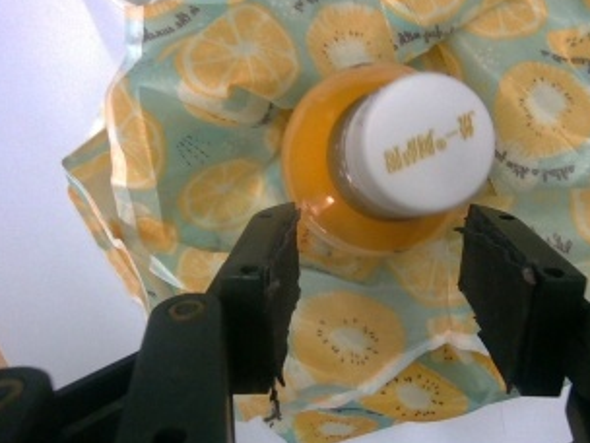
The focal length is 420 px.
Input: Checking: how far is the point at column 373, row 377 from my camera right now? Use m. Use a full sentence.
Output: The camera sees the point at column 373, row 377 at a depth of 0.184 meters.
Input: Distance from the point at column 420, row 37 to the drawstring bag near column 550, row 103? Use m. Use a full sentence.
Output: The distance of the drawstring bag near column 550, row 103 from the point at column 420, row 37 is about 0.067 meters.
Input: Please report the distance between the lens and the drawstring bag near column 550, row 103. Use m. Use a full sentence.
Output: From the lens, the drawstring bag near column 550, row 103 is about 0.181 meters away.
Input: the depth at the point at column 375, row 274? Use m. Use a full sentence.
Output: The range from the camera to the point at column 375, row 274 is 0.175 meters.
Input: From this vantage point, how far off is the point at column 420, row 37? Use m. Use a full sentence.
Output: Judging by eye, the point at column 420, row 37 is 0.187 meters from the camera.
